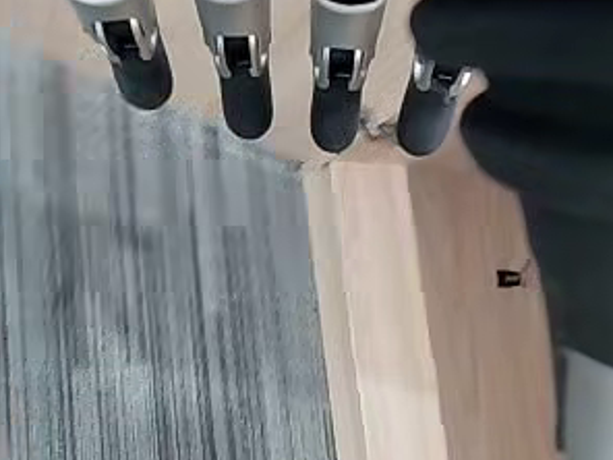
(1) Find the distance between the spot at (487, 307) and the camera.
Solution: roughly 30.3 in
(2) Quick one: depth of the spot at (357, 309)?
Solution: roughly 27.2 in
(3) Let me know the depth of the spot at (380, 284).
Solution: roughly 28.0 in
